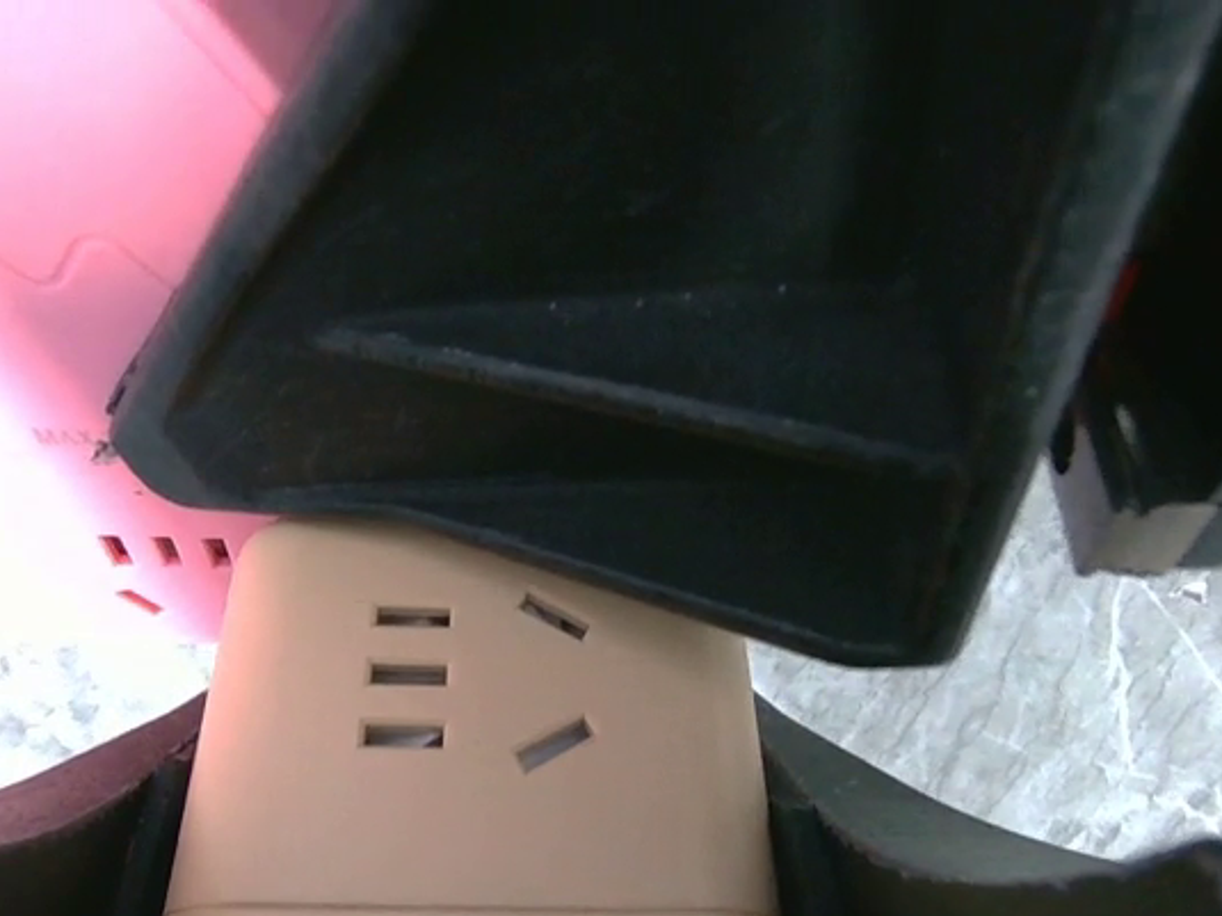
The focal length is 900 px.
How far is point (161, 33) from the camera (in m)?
0.064
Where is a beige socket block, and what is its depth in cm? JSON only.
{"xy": [467, 800], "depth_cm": 8.2}
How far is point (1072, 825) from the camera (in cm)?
21.2
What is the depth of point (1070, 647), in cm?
18.7
